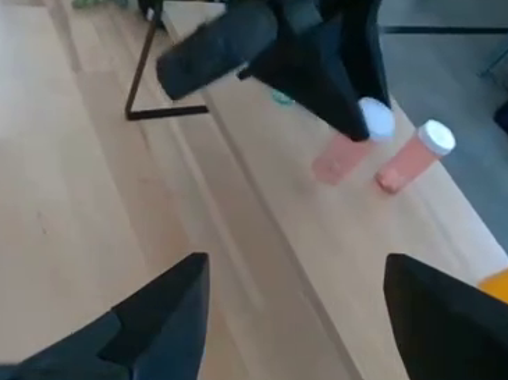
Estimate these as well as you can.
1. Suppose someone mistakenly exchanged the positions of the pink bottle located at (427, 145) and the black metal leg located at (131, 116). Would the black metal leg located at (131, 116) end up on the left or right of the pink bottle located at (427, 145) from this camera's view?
Right.
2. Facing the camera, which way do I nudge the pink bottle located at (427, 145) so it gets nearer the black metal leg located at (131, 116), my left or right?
Right.
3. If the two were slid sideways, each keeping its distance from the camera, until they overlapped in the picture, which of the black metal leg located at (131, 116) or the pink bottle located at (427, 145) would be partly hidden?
The black metal leg.
